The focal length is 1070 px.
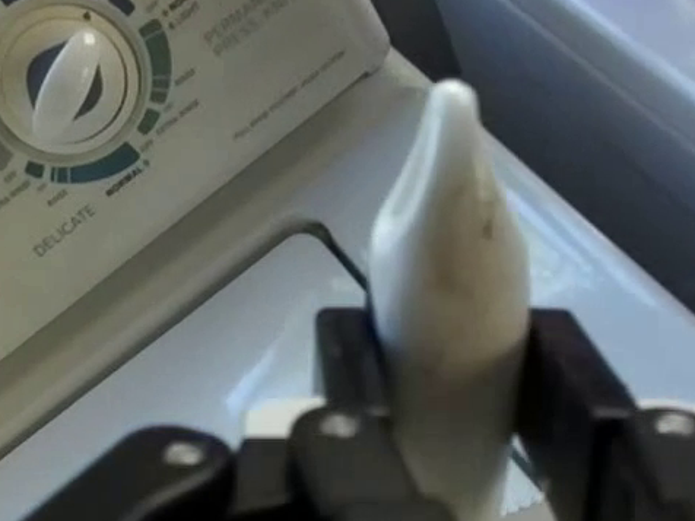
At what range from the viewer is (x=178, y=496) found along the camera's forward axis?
0.110m

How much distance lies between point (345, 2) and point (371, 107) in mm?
57

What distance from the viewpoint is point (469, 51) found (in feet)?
2.259

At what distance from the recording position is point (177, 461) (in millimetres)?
116

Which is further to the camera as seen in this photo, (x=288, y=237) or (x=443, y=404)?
(x=288, y=237)

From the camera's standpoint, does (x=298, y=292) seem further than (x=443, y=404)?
Yes

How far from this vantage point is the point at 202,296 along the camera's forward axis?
1.643 ft

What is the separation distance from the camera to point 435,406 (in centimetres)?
16.3

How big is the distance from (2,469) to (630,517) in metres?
0.404

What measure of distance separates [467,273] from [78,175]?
33.8cm

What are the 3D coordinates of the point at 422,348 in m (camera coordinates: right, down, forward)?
(0.011, 0.013, 0.160)

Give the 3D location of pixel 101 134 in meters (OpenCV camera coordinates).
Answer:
(-0.108, -0.055, 0.460)

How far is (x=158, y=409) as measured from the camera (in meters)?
0.471

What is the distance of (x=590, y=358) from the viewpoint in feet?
0.499

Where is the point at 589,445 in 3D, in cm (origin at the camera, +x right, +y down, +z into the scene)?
(3.0, 2.3, 13.9)

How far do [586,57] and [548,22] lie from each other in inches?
1.22

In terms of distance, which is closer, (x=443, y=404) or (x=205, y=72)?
(x=443, y=404)

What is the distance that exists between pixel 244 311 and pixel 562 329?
0.333 metres

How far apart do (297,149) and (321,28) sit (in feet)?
0.200

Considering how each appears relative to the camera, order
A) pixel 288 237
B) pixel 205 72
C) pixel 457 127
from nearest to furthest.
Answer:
pixel 457 127, pixel 205 72, pixel 288 237

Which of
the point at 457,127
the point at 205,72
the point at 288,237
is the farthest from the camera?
the point at 288,237

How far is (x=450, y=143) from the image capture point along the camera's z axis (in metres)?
0.153

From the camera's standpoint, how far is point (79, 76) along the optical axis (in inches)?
16.78
